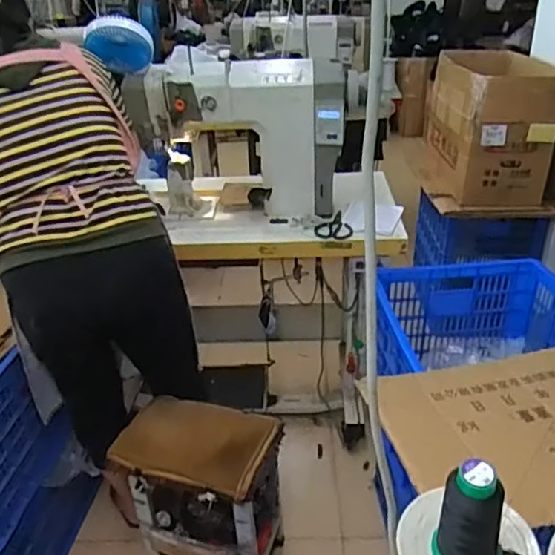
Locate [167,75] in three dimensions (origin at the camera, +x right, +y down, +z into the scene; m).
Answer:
(-0.279, -0.513, 1.454)

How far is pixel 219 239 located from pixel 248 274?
125.9 centimetres

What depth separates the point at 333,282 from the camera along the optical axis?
73.13 inches

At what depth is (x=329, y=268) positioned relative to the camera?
6.048 feet

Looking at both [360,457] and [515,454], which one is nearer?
[515,454]

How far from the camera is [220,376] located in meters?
2.06

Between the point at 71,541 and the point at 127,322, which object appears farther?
the point at 71,541

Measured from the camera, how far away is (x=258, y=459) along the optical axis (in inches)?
49.46

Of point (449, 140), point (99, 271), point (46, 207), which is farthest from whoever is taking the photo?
point (449, 140)

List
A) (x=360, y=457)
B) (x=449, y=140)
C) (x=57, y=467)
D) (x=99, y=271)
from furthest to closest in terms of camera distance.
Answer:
(x=449, y=140) → (x=360, y=457) → (x=57, y=467) → (x=99, y=271)

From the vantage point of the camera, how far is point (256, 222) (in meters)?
1.69

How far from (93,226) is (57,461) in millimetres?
661

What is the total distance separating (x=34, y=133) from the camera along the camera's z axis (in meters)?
1.23

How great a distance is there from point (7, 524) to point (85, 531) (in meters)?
0.42

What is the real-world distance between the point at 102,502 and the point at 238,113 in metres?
1.22

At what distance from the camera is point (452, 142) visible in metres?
2.19

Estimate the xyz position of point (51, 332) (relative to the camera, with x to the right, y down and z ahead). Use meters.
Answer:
(-0.524, 0.128, 1.328)

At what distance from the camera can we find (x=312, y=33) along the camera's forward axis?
8.450 feet

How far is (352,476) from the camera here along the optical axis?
5.872 ft

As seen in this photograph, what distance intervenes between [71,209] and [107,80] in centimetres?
35.0

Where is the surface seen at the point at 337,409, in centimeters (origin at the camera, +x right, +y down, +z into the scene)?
(20.2, 44.3, 191.6)

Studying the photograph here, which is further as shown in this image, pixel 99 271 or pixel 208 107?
pixel 208 107

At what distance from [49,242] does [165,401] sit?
493mm
